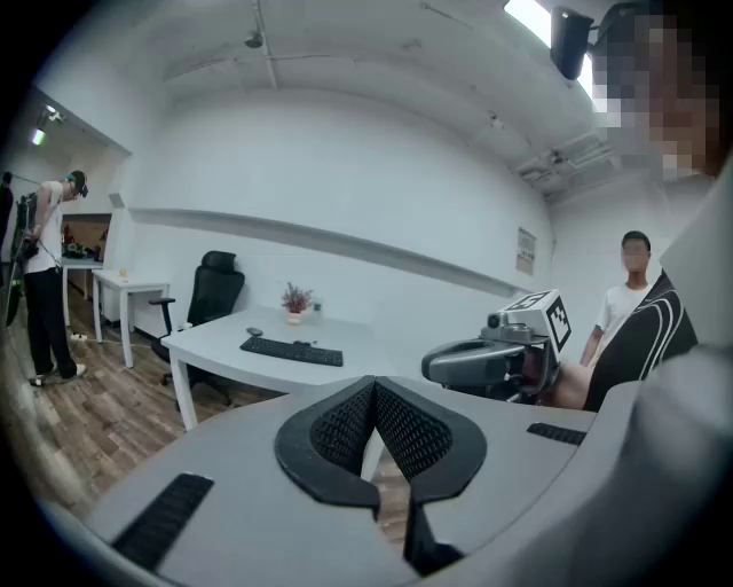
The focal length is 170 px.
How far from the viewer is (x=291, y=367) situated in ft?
1.912

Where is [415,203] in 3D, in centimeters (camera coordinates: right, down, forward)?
(39.5, -79.4, 141.3)

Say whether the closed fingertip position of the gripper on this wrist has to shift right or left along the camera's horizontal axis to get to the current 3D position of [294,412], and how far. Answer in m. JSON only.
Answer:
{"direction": "left", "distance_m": 0.041}

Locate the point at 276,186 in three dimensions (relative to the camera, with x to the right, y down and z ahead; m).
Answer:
(-0.780, -0.883, 1.198)

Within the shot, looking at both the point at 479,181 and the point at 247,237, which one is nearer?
the point at 247,237

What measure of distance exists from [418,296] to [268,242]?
57.64 inches

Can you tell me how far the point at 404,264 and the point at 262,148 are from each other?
1715mm

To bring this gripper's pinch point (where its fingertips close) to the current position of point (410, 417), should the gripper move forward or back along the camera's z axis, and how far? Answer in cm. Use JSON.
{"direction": "back", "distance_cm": 3.9}

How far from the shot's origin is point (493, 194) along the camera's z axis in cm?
157.1

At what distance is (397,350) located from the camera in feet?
5.361

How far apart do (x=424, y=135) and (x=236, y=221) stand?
203.7cm

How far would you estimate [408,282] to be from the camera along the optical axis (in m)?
1.602

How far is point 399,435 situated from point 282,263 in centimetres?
156.7

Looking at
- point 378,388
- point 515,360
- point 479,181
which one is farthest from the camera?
point 479,181

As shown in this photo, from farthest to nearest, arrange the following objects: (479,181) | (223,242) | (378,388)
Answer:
1. (479,181)
2. (223,242)
3. (378,388)

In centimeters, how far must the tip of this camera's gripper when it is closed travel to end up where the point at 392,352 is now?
161.8

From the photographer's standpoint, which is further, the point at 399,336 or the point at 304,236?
the point at 399,336

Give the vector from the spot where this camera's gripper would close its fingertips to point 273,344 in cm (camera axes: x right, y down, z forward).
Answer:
(-44.1, 17.8, 58.2)

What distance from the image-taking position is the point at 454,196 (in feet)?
4.856

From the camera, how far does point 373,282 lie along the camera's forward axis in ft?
5.067

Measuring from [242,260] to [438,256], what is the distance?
5.777 feet

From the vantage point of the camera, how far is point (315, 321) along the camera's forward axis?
4.262ft

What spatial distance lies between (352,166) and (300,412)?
1681 mm

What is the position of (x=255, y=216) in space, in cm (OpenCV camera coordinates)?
(-93.2, -62.2, 118.7)

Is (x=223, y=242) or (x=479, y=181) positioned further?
(x=479, y=181)

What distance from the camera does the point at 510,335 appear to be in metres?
0.166

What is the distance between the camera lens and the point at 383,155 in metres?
1.331
